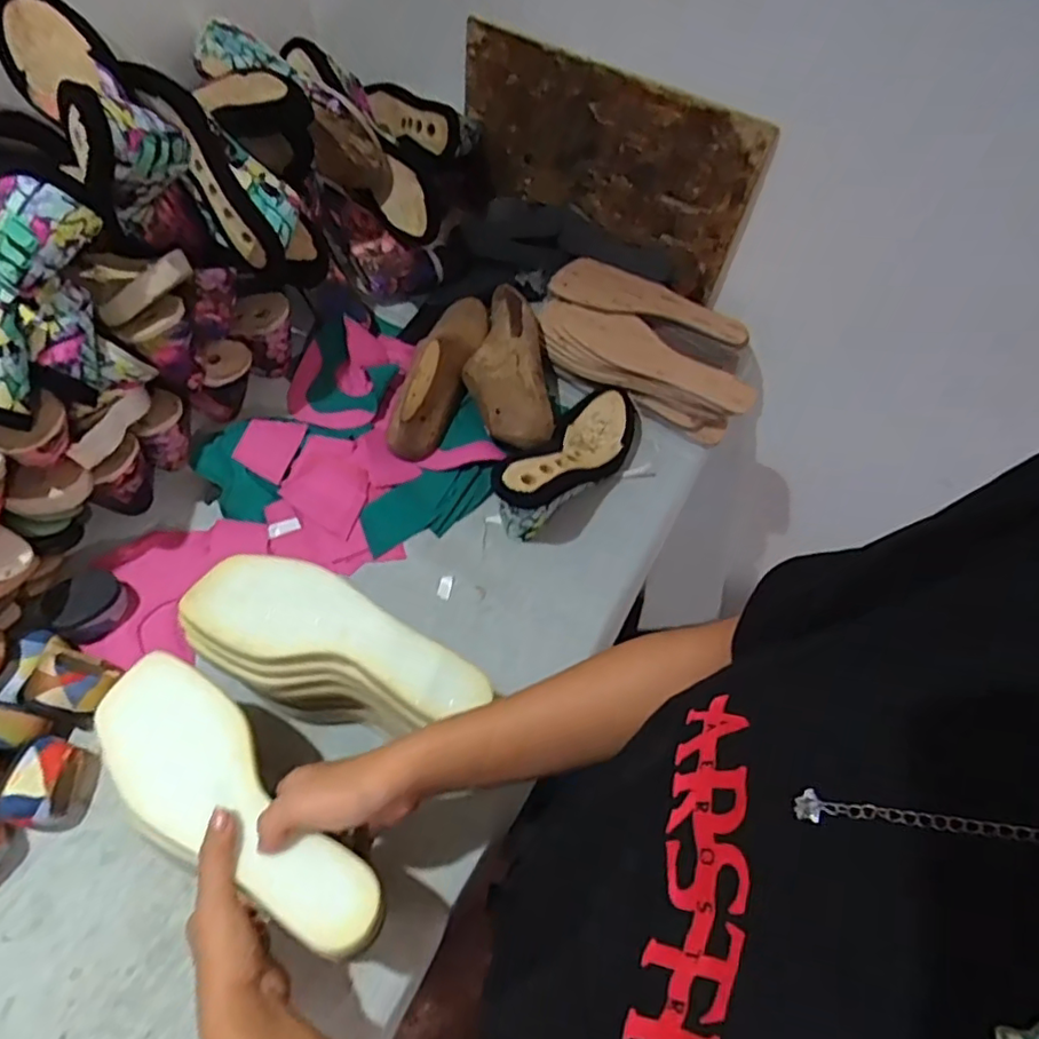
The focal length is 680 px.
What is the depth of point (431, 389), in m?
0.731
